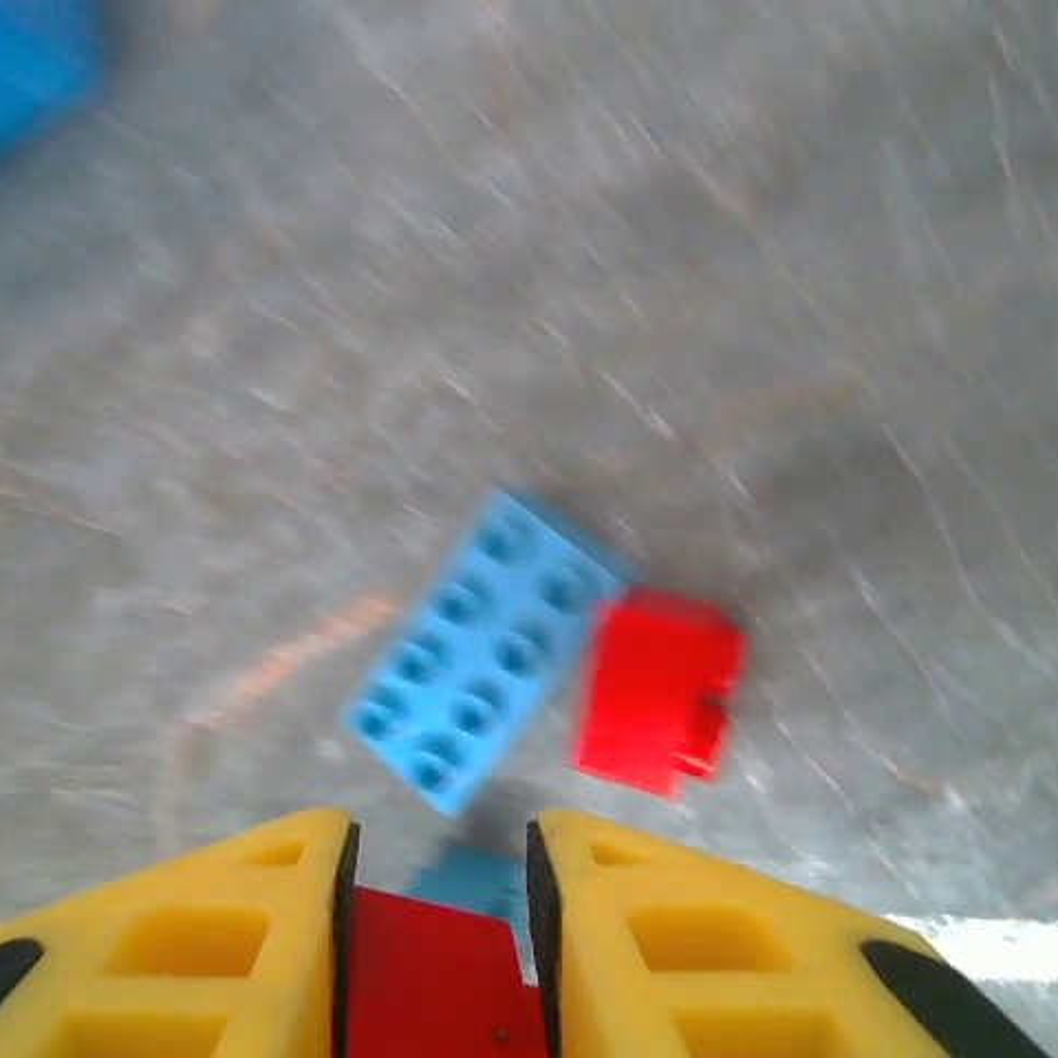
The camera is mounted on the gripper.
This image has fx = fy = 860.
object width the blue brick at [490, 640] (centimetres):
3
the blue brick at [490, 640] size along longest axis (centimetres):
6
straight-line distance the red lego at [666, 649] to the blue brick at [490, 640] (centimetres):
4
